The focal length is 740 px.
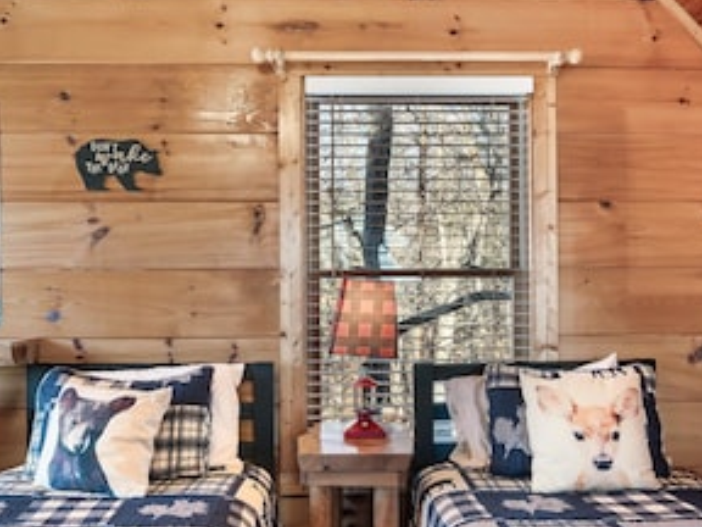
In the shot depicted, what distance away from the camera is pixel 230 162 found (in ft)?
10.2

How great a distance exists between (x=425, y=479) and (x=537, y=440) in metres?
0.46

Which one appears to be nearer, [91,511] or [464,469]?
[91,511]

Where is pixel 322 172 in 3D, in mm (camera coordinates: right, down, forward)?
(-111, -369, 3119)

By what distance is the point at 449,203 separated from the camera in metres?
3.12

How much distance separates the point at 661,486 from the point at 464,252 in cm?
119

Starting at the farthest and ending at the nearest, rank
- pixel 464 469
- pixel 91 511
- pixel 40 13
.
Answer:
pixel 40 13
pixel 464 469
pixel 91 511

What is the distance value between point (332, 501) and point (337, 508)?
17 centimetres

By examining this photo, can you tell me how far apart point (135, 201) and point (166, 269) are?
30cm

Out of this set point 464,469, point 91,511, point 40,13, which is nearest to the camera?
point 91,511

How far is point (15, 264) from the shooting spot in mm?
3093

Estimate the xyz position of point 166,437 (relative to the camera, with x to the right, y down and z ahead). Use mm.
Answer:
(-631, 606, 2560)

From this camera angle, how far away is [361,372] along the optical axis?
306cm

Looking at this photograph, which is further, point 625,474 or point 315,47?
point 315,47

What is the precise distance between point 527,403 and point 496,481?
29cm

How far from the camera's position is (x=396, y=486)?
2490 mm

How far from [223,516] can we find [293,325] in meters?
1.04

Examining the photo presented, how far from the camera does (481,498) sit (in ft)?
7.57

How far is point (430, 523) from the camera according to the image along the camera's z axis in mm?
2342

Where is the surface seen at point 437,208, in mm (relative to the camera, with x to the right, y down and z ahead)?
(365, -222, 3116)

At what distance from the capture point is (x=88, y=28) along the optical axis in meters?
3.14

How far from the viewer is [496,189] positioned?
313 cm
